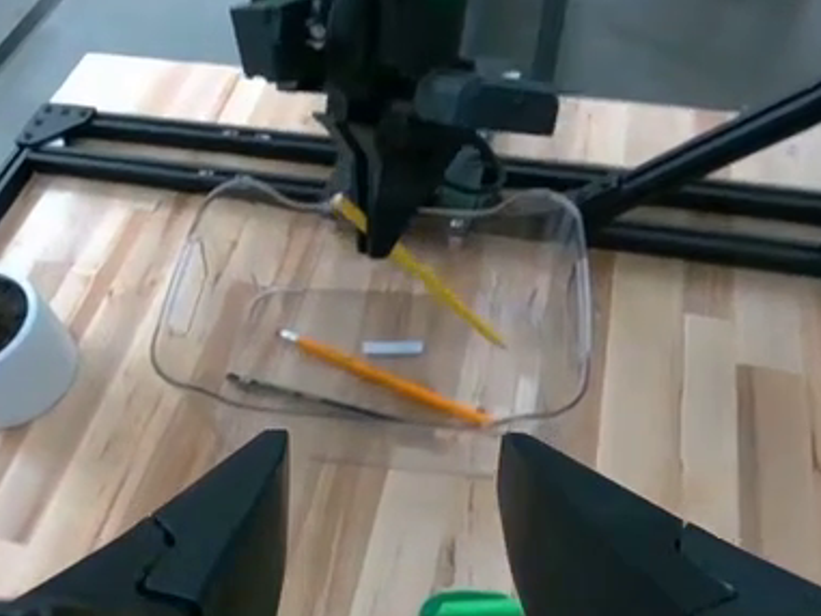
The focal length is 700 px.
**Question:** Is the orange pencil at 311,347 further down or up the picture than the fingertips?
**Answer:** Up

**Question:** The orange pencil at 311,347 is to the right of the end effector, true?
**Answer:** Nope

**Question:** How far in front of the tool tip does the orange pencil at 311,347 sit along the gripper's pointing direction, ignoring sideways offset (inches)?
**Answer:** 15.9 in

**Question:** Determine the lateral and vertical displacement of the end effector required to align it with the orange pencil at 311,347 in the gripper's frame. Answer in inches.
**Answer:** 1.4 in to the left and 5.0 in down

